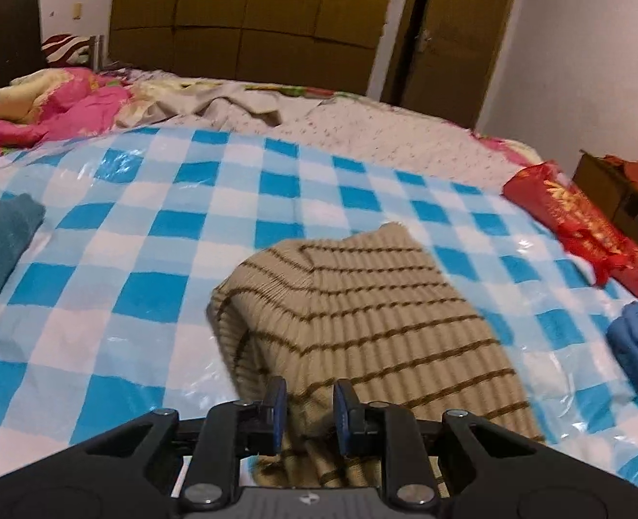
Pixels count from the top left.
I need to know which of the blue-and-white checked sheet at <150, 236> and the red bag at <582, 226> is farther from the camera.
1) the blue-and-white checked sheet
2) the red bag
2)
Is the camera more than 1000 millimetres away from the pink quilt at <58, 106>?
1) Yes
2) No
2)
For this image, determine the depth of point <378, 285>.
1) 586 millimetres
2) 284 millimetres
2)
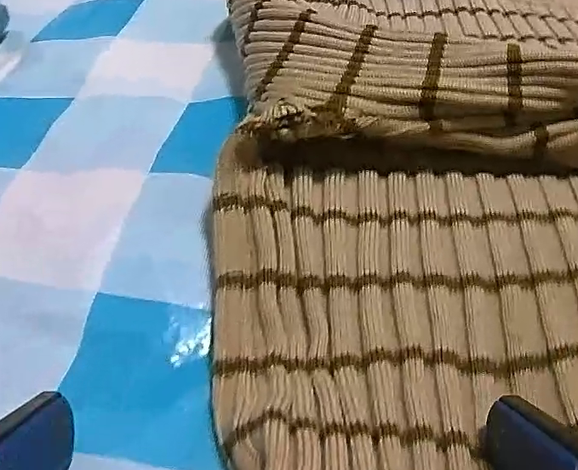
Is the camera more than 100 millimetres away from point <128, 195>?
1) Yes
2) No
1)
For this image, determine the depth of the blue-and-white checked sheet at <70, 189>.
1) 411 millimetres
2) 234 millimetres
2)
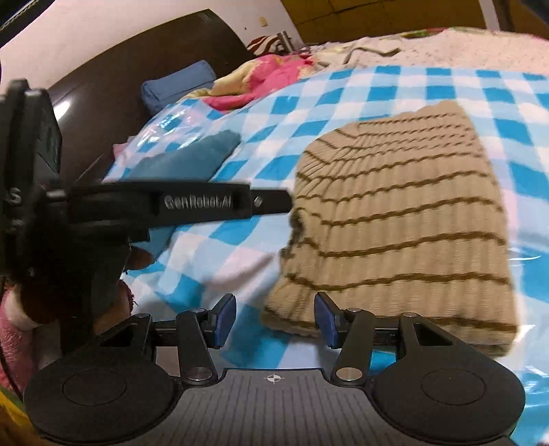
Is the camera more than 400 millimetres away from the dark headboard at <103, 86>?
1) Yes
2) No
1)
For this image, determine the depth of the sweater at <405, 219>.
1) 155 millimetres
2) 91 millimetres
1)
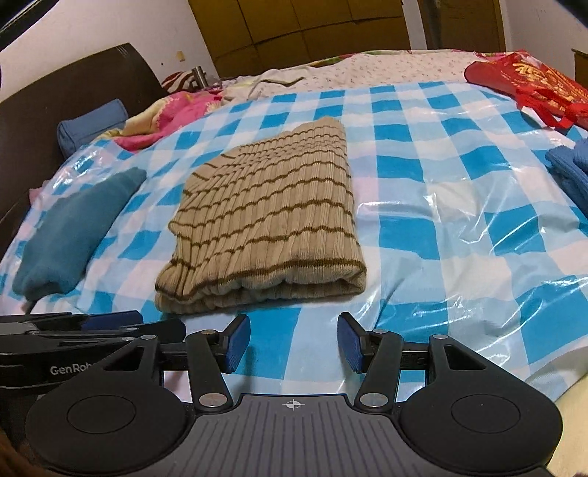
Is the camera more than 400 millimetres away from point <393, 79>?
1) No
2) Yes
2)
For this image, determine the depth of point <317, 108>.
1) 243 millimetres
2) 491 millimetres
2)
